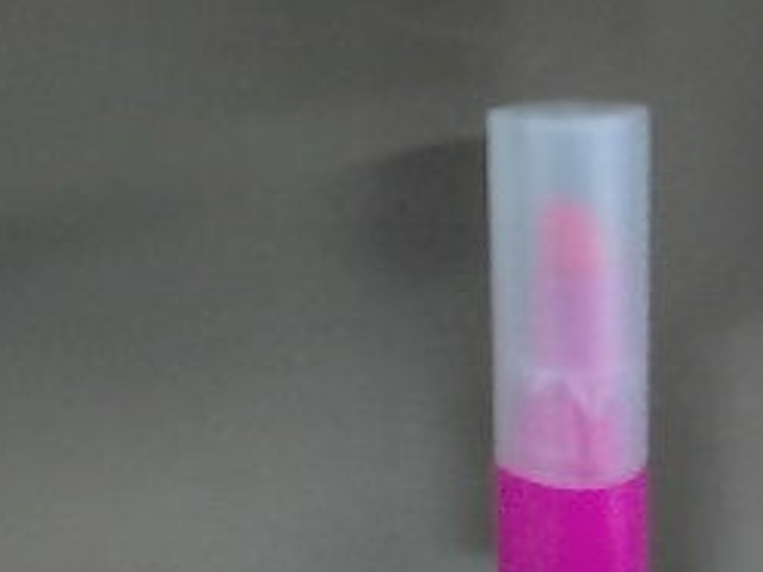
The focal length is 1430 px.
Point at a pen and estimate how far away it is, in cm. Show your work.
Position in the image: (567, 161)
Edge pixels: (499, 518), (644, 518)
Apparent size = 644 - 499 = 145 px
Physical size ≈ 1.4 cm
Depth = focal length · physical size / apparent size = 1430 · 1.4 / 145 = 13.8 cm
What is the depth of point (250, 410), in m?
0.170
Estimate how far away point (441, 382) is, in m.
0.167
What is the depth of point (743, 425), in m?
0.165
